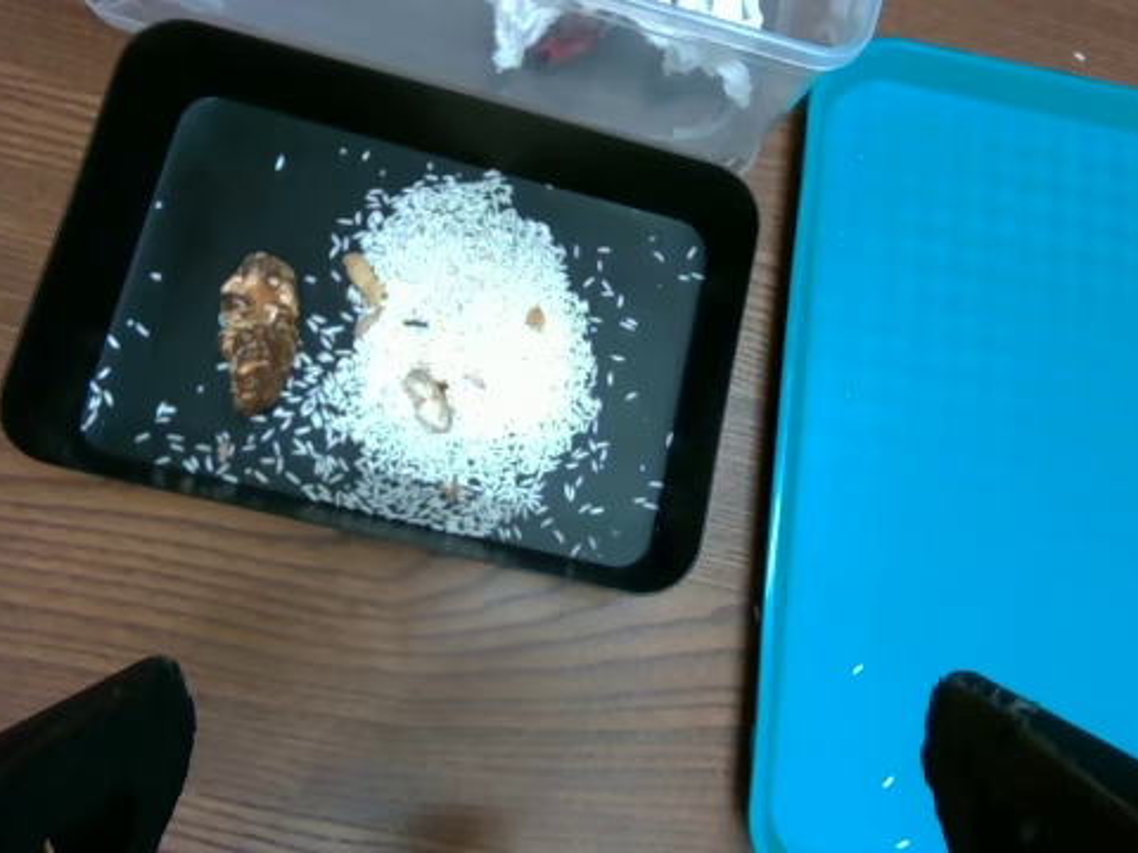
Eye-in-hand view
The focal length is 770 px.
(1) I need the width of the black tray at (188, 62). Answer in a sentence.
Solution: It measures about 18.9cm.
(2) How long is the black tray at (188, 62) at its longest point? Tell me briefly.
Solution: 27.3cm or so.
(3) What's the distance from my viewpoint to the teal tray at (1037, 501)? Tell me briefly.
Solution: Approximately 36.9cm.
